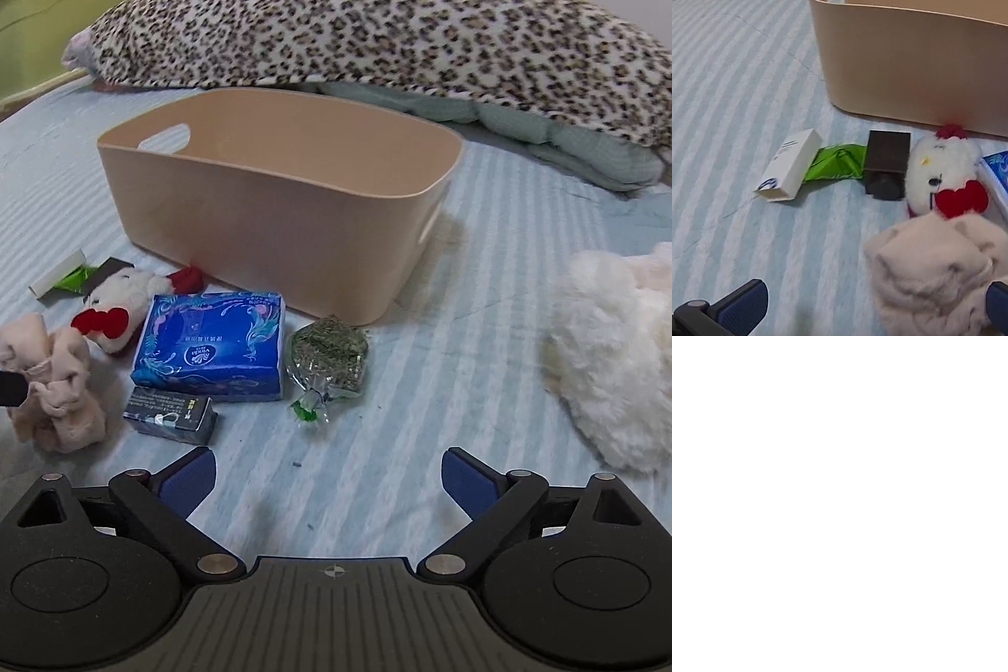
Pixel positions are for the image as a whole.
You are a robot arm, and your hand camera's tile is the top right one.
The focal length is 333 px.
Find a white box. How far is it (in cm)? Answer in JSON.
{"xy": [788, 169], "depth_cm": 23.2}
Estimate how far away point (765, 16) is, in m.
0.405
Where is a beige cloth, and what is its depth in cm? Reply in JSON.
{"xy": [939, 287], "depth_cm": 14.7}
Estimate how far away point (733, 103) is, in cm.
30.3
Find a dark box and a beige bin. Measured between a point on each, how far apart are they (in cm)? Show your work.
Dark box: pixel (887, 171), depth: about 23.0 cm
Beige bin: pixel (966, 77), depth: about 23.6 cm
Difference across the image: about 9.6 cm
Depth difference = 23.6 - 23.0 = 0.6 cm
Straight-line distance = sqrt(difference across the image^2 + depth difference^2) = sqrt(9.6^2 + 0.6^2) = 9.6 cm
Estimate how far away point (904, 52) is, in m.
0.227
